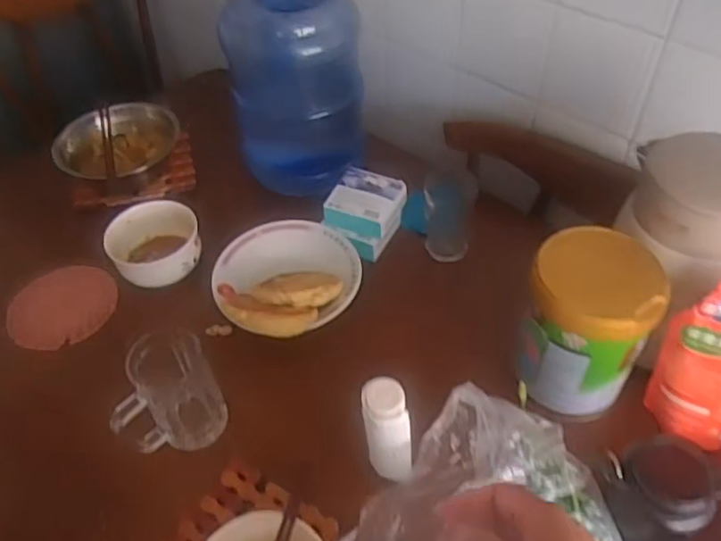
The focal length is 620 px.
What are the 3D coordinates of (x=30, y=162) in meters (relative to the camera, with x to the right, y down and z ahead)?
(-1.013, -0.333, 1.915)

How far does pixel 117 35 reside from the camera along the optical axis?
1.92 meters

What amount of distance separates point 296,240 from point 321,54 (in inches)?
10.88

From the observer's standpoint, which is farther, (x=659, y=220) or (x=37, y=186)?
(x=37, y=186)

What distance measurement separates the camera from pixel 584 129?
3.221 ft

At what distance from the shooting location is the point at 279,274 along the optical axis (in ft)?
2.87

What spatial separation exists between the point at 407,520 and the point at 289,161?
0.63 metres

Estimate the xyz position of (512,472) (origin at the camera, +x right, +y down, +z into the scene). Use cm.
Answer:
(13.4, 17.8, 55.0)

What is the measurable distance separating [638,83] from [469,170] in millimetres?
300

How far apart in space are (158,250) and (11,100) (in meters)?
1.14

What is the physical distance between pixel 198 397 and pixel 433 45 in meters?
0.73

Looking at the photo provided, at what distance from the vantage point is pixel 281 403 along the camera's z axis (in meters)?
0.78

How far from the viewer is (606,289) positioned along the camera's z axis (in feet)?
2.02

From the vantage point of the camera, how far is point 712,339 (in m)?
0.64

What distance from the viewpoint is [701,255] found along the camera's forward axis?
2.175 feet

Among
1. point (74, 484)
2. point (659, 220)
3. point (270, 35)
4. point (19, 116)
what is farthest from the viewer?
point (19, 116)

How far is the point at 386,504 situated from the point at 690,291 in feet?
1.34

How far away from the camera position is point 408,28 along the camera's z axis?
3.674 ft

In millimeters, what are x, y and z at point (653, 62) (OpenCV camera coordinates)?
(399, -283, 848)

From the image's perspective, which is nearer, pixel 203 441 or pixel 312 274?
pixel 203 441

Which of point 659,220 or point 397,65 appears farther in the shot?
point 397,65

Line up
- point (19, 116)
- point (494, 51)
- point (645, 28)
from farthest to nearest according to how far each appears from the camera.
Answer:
point (19, 116) → point (494, 51) → point (645, 28)

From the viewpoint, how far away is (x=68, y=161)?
1.09 metres
